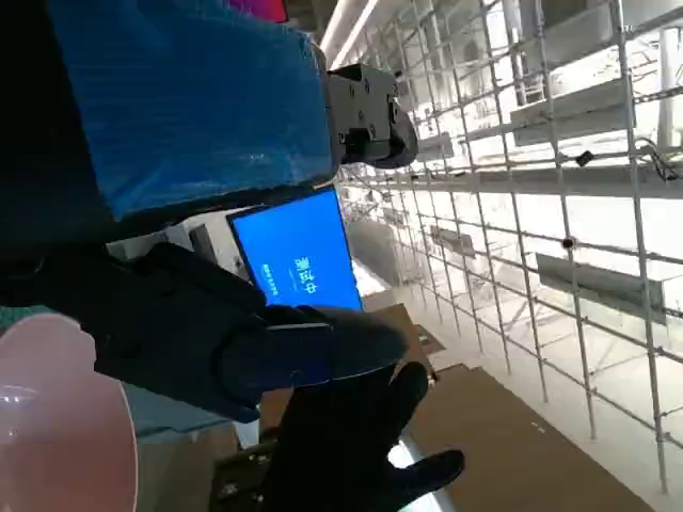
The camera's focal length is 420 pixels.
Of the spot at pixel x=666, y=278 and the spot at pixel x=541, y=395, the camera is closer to the spot at pixel x=666, y=278.
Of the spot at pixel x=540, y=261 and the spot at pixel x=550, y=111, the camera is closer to the spot at pixel x=550, y=111.
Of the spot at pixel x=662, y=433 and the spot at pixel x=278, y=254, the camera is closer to the spot at pixel x=278, y=254.
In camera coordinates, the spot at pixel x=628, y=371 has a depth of 3.0 meters.
